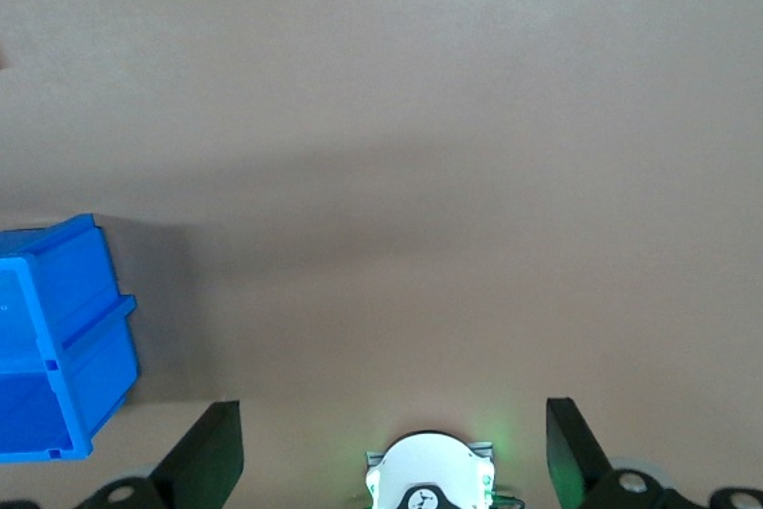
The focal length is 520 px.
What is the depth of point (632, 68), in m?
0.585
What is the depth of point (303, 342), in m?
0.708
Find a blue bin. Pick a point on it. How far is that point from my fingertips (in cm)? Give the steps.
Where the fingertips would meet: at (394, 407), depth ≈ 16.4 cm
Blue bin: at (67, 358), depth ≈ 56.6 cm
Ahead = object depth - fingertip depth = 56.6 - 16.4 = 40.2 cm
Right of the fingertips ≈ -38.8 cm
Down from the fingertips ≈ 9.4 cm
Distance = √(ahead² + right² + down²) = √(40.2² + (-38.8)² + 9.4²) = 56.7 cm
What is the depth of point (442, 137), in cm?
61.5
